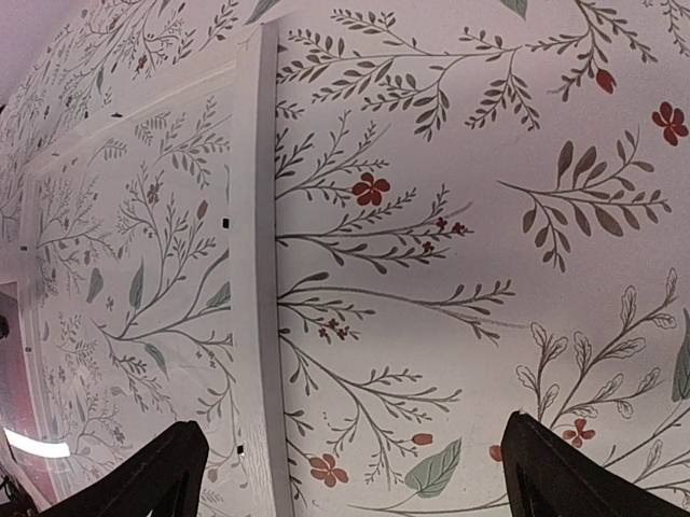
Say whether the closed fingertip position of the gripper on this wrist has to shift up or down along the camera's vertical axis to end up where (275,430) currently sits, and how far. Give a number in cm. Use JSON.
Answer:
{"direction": "down", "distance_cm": 3.0}

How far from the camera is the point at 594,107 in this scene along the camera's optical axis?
0.110m

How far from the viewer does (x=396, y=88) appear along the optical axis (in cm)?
14.2

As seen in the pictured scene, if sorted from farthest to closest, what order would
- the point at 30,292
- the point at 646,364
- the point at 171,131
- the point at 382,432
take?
1. the point at 30,292
2. the point at 171,131
3. the point at 382,432
4. the point at 646,364

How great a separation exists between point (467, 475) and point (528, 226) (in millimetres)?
101

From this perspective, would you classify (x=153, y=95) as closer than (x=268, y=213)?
No

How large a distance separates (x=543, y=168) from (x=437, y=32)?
7.4 centimetres

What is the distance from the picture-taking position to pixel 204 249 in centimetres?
18.0

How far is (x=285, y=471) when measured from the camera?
15.8 centimetres

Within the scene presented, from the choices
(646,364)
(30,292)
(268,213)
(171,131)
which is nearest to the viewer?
(646,364)

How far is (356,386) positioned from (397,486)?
50 millimetres

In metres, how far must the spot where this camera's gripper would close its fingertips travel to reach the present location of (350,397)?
0.053

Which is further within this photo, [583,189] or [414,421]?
[414,421]

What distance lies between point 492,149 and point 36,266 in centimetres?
41.2

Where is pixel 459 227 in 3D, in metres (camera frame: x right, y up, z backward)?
(0.041, 0.011, -0.131)

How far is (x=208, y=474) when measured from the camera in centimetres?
17.9

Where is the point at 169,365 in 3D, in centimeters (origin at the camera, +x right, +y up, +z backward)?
(-10.3, -6.3, -19.0)

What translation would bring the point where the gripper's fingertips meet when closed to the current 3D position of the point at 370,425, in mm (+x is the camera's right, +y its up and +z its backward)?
(8, -18, -49)

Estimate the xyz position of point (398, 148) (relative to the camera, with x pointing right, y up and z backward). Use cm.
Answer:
(2.0, 4.3, -14.1)

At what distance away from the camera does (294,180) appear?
16.0cm

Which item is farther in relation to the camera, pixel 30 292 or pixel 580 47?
pixel 30 292

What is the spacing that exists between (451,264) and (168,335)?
15.8 cm

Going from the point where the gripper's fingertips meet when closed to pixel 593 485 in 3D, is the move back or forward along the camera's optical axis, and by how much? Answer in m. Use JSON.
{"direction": "back", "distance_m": 0.040}

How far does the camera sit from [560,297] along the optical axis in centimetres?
11.6

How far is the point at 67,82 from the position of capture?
28.3cm

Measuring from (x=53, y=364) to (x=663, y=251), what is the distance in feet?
1.466

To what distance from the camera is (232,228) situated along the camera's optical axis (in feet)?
0.536
